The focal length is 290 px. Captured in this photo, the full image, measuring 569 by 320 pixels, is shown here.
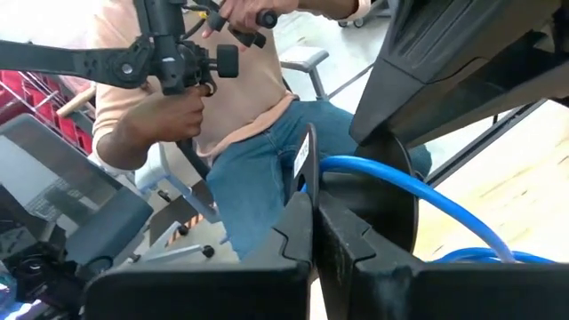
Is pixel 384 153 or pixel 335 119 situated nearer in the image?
pixel 384 153

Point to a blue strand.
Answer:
(423,190)

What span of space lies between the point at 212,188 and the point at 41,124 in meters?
1.299

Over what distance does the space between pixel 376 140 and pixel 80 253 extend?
1601mm

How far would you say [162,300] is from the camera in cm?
3.5

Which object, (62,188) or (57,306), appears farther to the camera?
(62,188)

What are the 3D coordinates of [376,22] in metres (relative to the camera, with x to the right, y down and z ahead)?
(0.984, -1.438, 3.027)

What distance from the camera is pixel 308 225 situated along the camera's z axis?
0.077 meters

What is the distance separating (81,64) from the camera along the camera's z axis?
342 mm

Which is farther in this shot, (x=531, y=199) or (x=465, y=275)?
(x=531, y=199)

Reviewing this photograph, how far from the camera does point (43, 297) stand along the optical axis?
46.4 centimetres

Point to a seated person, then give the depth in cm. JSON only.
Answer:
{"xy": [222, 116], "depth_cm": 88.0}

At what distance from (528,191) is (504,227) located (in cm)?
4.8

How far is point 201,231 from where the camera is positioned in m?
1.788

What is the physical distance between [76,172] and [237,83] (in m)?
1.314

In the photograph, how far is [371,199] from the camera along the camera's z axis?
120mm

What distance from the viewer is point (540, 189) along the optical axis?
27.7 cm

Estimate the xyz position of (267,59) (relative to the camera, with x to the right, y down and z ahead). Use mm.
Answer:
(-49, -302, 871)

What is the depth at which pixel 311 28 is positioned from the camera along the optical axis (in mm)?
3583
